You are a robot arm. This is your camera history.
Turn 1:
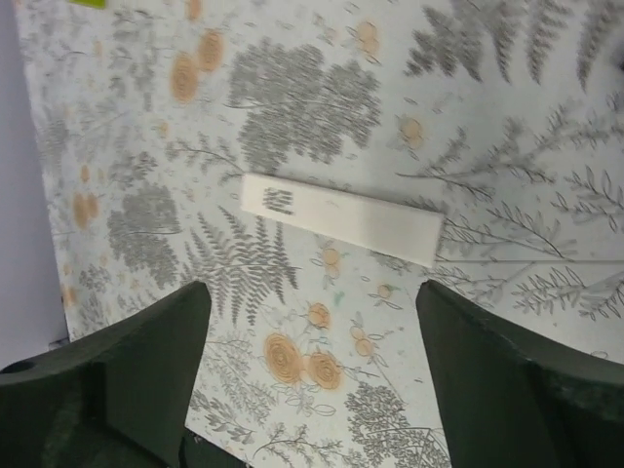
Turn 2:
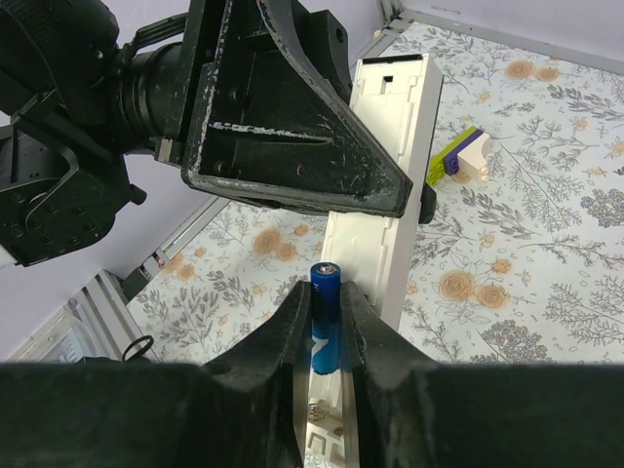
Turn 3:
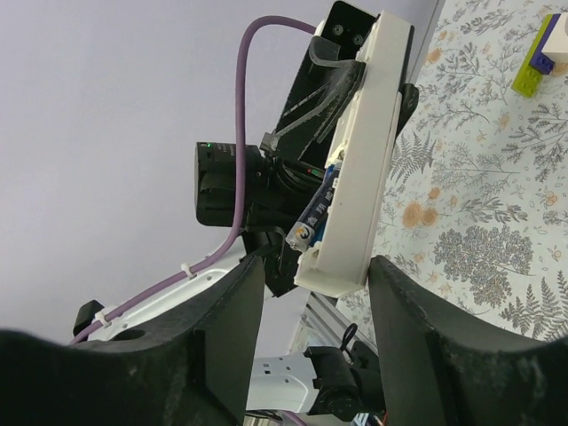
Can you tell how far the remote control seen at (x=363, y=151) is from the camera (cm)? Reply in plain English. About 16.5 cm from the camera.
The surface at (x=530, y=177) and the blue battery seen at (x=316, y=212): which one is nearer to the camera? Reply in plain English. The blue battery seen at (x=316, y=212) is nearer the lens.
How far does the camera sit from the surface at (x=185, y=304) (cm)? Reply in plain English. 9.9 cm or so.
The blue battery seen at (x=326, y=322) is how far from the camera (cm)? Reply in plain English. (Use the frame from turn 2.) About 14.7 cm from the camera.
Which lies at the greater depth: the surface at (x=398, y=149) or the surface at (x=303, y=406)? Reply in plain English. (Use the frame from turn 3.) Farther: the surface at (x=398, y=149)
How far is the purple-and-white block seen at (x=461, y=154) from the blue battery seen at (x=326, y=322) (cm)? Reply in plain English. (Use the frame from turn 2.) The distance is about 45.1 cm.
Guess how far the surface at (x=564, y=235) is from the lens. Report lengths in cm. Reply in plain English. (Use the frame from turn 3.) I'd estimate 39.6 cm.
